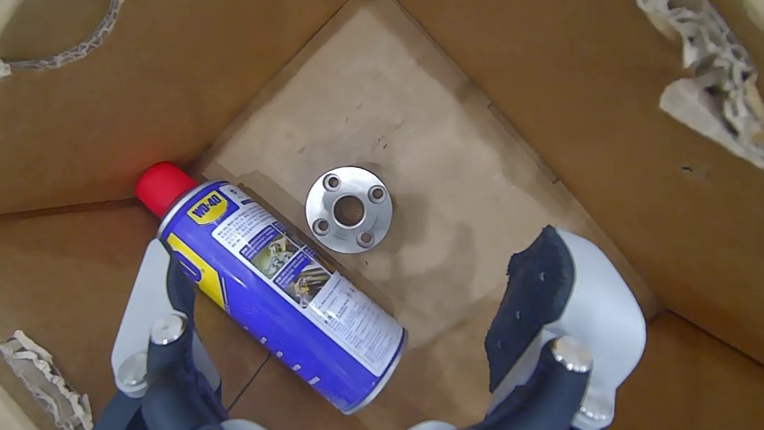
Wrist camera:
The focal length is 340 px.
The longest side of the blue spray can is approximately 15.7 centimetres.
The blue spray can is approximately 6.1 centimetres in width.
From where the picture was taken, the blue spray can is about 19.2 centimetres away.
